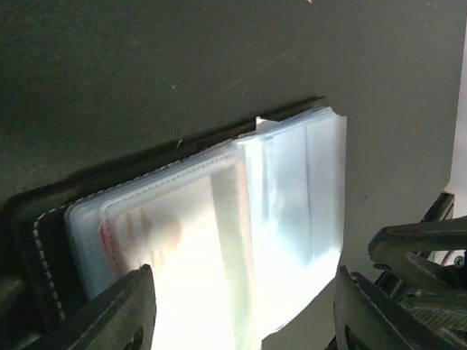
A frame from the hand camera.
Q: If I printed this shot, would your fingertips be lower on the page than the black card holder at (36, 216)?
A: Yes
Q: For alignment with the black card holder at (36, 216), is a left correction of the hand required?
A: Yes
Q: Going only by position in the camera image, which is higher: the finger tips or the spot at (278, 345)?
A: The finger tips
